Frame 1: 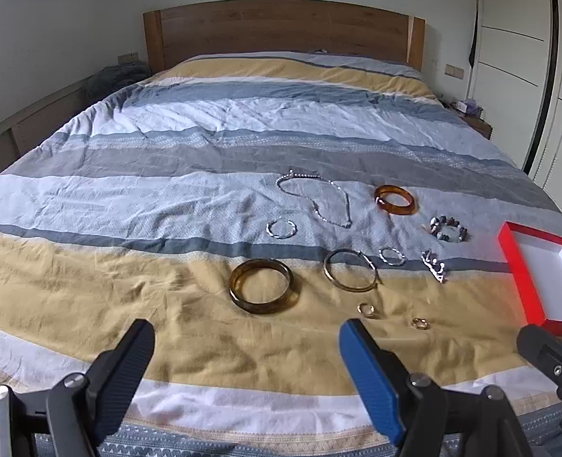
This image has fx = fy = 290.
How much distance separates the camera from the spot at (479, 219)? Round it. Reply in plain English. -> The spot at (479, 219) sits 18 inches from the camera.
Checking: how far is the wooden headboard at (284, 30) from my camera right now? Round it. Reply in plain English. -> Relative to the camera, the wooden headboard at (284, 30) sits at a depth of 59 inches.
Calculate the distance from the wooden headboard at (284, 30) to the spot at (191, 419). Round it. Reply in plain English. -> Straight-line distance, the wooden headboard at (284, 30) to the spot at (191, 419): 76 inches.
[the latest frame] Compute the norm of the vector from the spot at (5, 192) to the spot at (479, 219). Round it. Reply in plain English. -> The Euclidean distance from the spot at (5, 192) to the spot at (479, 219) measures 40 inches.
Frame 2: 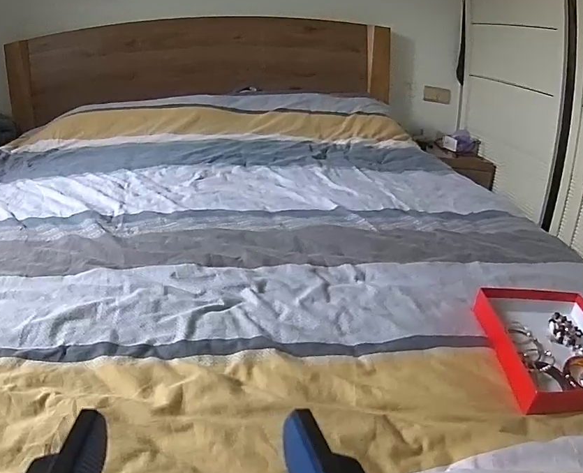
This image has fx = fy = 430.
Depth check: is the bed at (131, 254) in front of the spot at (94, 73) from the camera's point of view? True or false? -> true
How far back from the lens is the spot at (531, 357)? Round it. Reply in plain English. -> Seen from the camera, the spot at (531, 357) lies at a depth of 20 inches.
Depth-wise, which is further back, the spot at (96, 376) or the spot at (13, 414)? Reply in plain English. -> When the spot at (96, 376) and the spot at (13, 414) are compared by camera distance, the farther is the spot at (96, 376).
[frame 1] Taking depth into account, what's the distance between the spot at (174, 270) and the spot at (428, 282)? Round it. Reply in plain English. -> As the crow flies, the spot at (174, 270) to the spot at (428, 282) is 13 inches.
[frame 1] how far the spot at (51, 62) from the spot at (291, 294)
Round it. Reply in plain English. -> The 3D distance between the spot at (51, 62) and the spot at (291, 294) comes to 76 inches.
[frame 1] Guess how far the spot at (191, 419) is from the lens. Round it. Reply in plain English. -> The camera is separated from the spot at (191, 419) by 8 inches.
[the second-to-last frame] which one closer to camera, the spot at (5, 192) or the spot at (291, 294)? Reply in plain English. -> Between the spot at (291, 294) and the spot at (5, 192), the nearer to the camera turns out to be the spot at (291, 294).
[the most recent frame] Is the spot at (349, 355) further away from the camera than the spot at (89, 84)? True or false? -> false
